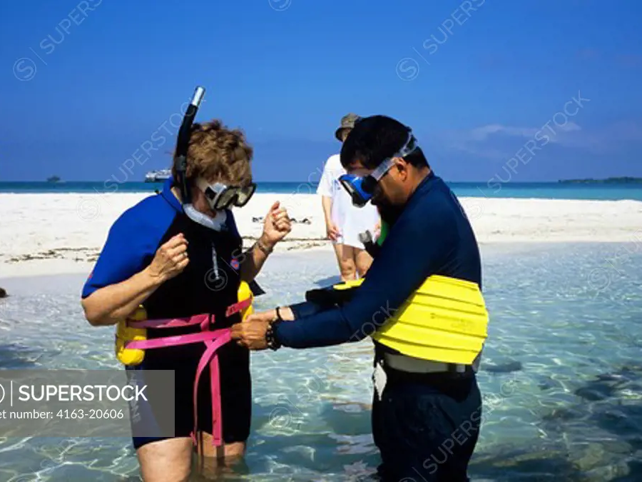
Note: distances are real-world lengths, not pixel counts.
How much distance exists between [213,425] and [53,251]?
13.4m

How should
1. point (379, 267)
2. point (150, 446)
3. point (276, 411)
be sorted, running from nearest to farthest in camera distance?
1. point (379, 267)
2. point (150, 446)
3. point (276, 411)

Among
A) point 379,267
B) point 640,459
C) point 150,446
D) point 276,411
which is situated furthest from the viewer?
point 276,411

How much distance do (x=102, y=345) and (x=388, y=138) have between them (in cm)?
602

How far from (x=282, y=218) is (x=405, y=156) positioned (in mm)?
1304

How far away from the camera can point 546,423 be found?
222 inches

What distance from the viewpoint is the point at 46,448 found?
522 centimetres

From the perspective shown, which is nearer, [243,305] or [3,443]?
[243,305]

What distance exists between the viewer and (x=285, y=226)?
4051 millimetres

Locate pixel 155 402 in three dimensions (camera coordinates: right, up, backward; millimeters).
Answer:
(-819, -796, -3464)

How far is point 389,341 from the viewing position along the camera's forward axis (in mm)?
2917

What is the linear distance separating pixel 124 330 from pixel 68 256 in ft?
41.1

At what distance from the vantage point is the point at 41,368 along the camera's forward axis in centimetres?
713

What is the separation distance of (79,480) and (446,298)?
10.4 ft

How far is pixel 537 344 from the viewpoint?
317 inches

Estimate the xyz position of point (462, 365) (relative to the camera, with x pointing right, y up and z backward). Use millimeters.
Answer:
(587, -515, -2885)

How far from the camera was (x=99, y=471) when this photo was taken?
4.85 meters

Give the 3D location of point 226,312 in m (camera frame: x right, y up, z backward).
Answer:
(-0.50, -0.38, -3.71)

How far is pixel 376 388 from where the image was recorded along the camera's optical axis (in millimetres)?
3100

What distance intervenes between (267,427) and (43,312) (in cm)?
528

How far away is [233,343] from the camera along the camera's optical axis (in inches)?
146

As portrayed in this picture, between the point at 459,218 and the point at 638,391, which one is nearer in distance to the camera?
the point at 459,218

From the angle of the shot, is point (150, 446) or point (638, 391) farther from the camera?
point (638, 391)
